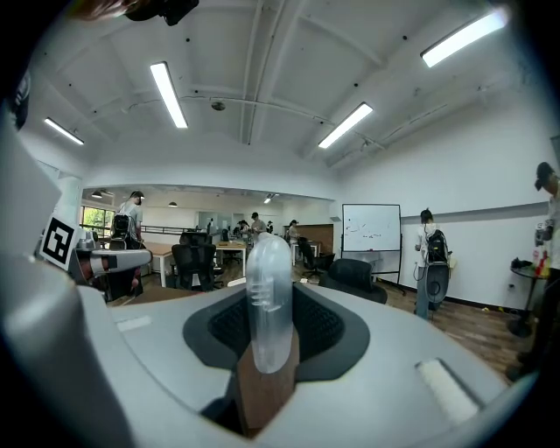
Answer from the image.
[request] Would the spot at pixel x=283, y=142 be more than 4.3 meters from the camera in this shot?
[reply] no
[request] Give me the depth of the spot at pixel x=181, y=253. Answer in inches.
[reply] 49.4 inches
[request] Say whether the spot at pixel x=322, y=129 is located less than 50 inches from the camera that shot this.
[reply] no
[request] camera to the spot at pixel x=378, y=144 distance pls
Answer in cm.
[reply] 215.7 centimeters
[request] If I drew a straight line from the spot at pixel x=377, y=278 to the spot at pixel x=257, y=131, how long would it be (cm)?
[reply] 437.9 centimeters
